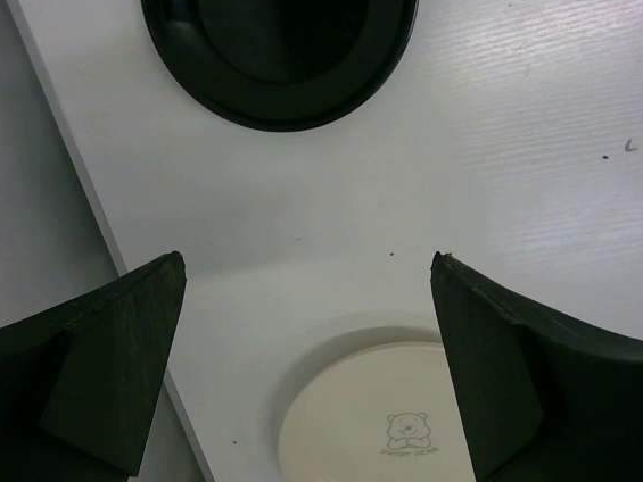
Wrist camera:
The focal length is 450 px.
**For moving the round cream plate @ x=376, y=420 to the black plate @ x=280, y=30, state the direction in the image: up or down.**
Up.

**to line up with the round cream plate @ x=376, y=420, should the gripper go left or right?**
Right.

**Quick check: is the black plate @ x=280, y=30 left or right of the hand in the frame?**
Left.

